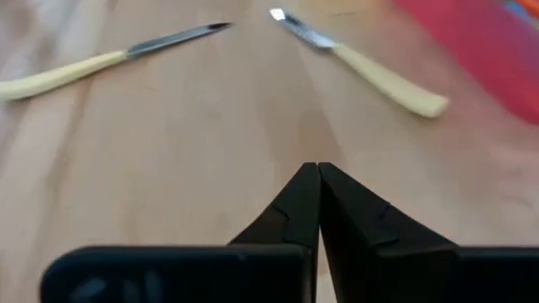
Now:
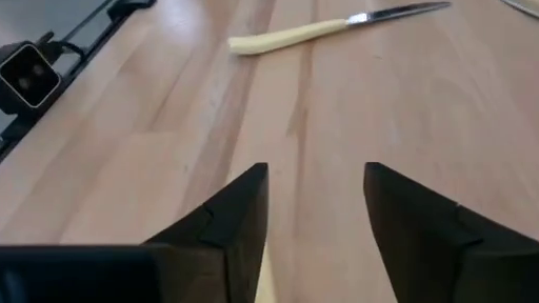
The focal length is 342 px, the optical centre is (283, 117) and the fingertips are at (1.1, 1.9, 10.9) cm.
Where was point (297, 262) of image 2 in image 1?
out of view
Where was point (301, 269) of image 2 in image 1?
out of view
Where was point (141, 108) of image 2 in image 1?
out of view
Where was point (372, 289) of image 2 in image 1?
out of view
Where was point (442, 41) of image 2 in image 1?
[215, 64]
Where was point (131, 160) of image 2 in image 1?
out of view
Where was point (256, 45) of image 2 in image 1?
[21, 89]
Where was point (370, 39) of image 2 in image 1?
[150, 68]
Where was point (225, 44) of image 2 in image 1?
out of view
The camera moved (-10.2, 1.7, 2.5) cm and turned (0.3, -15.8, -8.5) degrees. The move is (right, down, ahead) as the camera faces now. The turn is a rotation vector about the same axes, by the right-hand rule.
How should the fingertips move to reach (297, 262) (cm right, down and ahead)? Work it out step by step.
Same point in image 1: out of view, so can't triangulate
Depth ≈ 16.9 cm
Right of the camera = (x - centre x) * depth / focal length = (297 - 283) * 16.9 / 342 = 0.7 cm
Down from the camera = (y - centre y) * depth / focal length = (262 - 117) * 16.9 / 342 = 7.2 cm
From the fingertips = (right, down, depth) - fingertips = (0.7, 7.2, 16.9) - (1.1, 1.9, 10.9) = (-0.4, 5.3, 6.0) cm
Is that point where the fingertips would close? no
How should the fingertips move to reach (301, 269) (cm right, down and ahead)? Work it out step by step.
Same point in image 1: out of view, so can't triangulate
Depth ≈ 16.6 cm
Right of the camera = (x - centre x) * depth / focal length = (301 - 283) * 16.6 / 342 = 0.9 cm
Down from the camera = (y - centre y) * depth / focal length = (269 - 117) * 16.6 / 342 = 7.4 cm
From the fingertips = (right, down, depth) - fingertips = (0.9, 7.4, 16.6) - (1.1, 1.9, 10.9) = (-0.2, 5.5, 5.7) cm
Is that point where the fingertips would close? no
